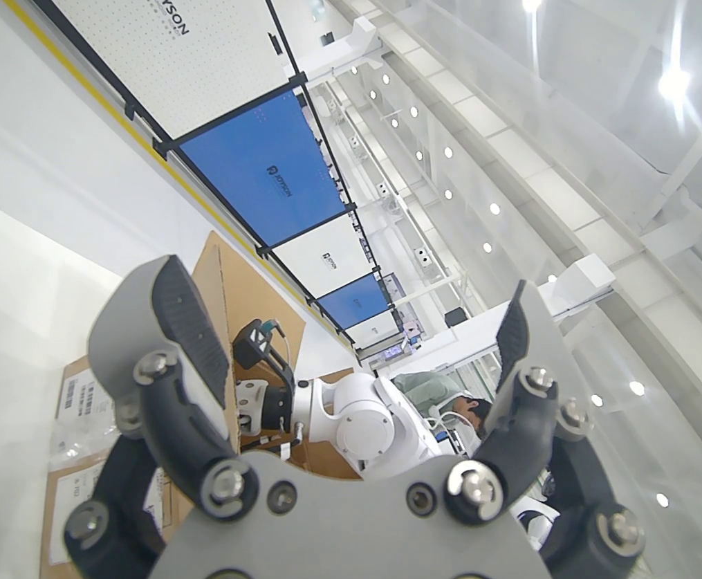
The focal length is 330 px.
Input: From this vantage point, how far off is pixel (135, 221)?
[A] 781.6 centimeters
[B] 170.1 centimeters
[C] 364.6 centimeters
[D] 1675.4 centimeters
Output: B
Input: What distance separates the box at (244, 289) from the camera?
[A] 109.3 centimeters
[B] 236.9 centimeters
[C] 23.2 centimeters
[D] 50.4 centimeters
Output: D
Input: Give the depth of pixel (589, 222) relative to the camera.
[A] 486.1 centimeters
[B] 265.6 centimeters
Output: A
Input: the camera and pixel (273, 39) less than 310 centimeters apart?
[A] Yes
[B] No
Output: A
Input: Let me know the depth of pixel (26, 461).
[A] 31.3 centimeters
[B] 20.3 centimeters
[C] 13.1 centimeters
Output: A
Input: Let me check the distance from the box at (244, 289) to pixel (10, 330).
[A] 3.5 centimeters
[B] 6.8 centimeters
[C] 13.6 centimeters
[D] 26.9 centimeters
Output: D
